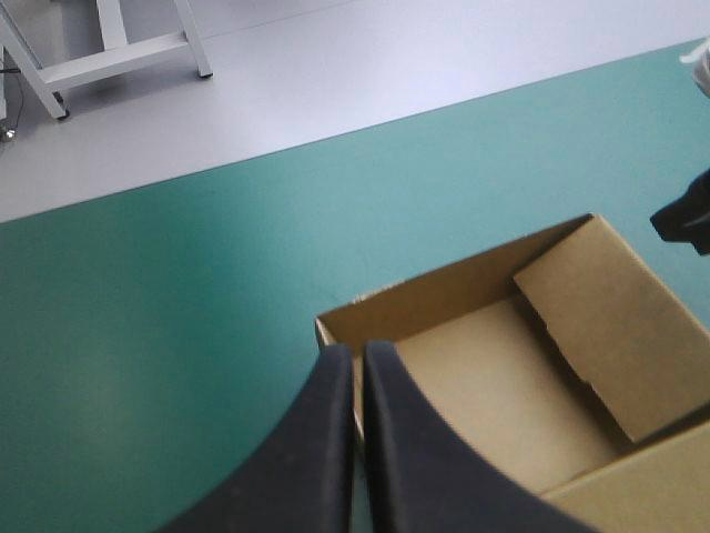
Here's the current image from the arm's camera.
* **pixel 213,174 range from camera:** 28.2 inches.
* **3D distance between pixel 301,64 and pixel 67,166:** 32.7 inches.
* **distance from camera to pixel 534,91:** 30.0 inches.
* **pixel 67,166 distance from lens:** 67.2 inches.
* **depth at pixel 405,103:** 70.2 inches.
